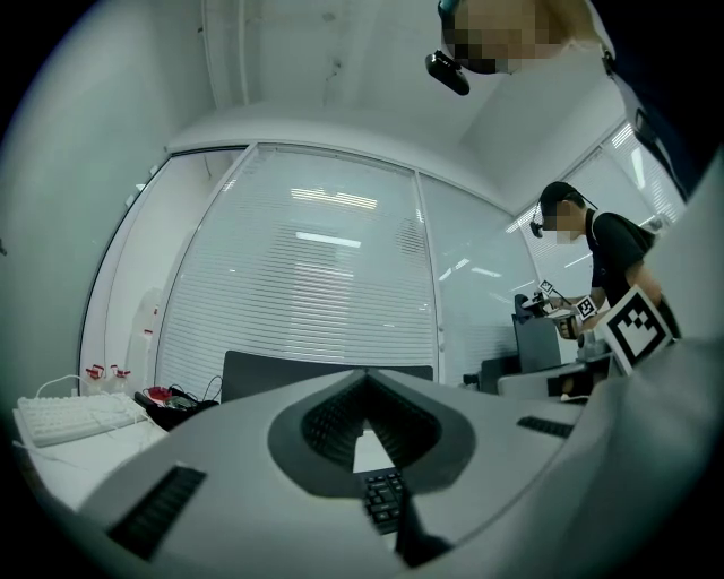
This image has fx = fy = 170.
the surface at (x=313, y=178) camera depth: 91.9 cm
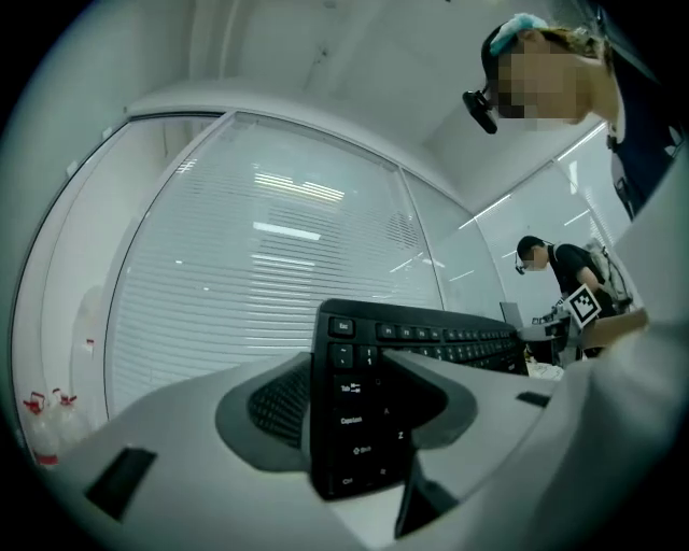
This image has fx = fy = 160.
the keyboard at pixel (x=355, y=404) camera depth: 8.6 cm
